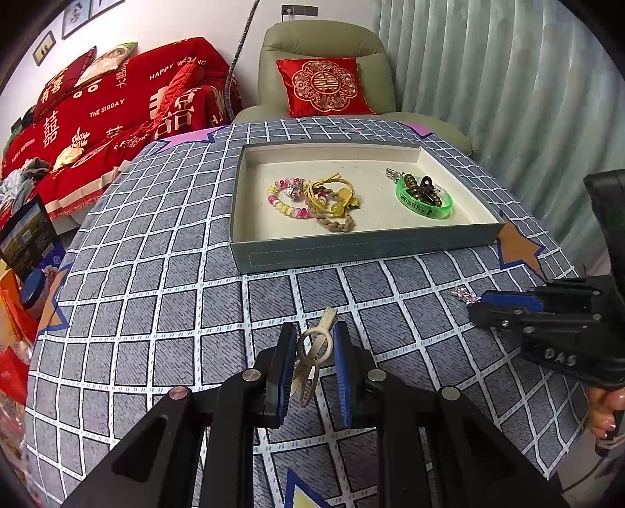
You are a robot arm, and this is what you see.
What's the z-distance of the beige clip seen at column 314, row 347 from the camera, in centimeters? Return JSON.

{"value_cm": 12.4}

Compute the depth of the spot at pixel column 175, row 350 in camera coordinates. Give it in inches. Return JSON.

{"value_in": 5.8}

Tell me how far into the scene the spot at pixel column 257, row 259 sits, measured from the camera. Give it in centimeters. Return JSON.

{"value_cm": 18.4}

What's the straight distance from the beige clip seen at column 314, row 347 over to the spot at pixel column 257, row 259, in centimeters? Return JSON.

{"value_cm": 8.9}

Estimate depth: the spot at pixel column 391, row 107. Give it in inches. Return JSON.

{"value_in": 43.8}

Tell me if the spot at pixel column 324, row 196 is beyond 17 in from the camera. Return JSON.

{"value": false}

